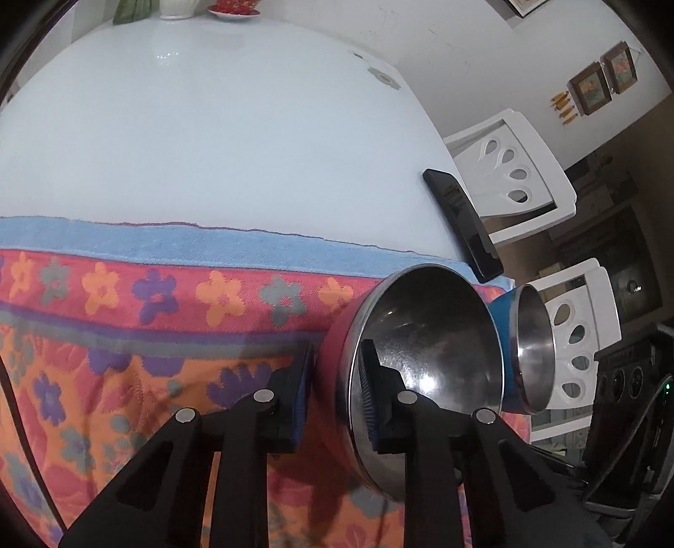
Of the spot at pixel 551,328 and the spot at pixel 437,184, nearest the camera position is the spot at pixel 551,328.
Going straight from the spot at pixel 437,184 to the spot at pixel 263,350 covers 0.282 m.
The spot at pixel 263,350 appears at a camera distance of 0.135 m.
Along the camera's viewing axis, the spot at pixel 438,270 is 0.132 m out.
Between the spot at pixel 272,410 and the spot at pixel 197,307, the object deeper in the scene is the spot at pixel 197,307.
